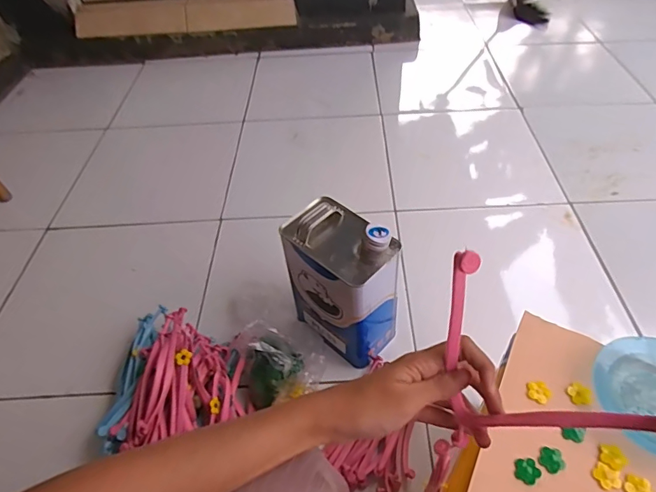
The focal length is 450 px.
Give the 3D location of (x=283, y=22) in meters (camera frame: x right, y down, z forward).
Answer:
(-0.144, -0.725, 1.437)

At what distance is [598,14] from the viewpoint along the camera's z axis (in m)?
1.926

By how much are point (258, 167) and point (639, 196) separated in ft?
2.970

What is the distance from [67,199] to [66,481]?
3.317 feet

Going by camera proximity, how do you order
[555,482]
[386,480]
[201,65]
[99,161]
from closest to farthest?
[555,482] < [386,480] < [99,161] < [201,65]

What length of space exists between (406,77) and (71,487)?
1.706 metres

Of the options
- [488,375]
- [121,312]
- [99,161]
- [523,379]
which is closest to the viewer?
[488,375]

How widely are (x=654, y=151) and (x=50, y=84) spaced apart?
171.6 cm

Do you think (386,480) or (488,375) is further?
(386,480)

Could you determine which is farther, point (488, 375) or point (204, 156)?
point (204, 156)

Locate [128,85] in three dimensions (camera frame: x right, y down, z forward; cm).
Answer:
(-61.7, -50.1, 141.6)

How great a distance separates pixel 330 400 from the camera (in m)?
0.314

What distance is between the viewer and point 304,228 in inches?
25.70

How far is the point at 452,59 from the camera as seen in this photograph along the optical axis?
67.25 inches

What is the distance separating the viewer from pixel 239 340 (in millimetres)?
778

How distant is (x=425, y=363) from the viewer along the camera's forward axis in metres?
0.326

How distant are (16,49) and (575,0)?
2242mm

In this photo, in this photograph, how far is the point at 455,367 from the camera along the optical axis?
329mm

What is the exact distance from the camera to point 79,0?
1.405 m

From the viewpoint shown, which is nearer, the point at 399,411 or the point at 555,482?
the point at 399,411

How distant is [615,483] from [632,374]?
0.388 feet

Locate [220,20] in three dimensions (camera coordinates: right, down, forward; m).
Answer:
(-0.344, -0.724, 1.434)

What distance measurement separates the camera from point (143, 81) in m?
1.425
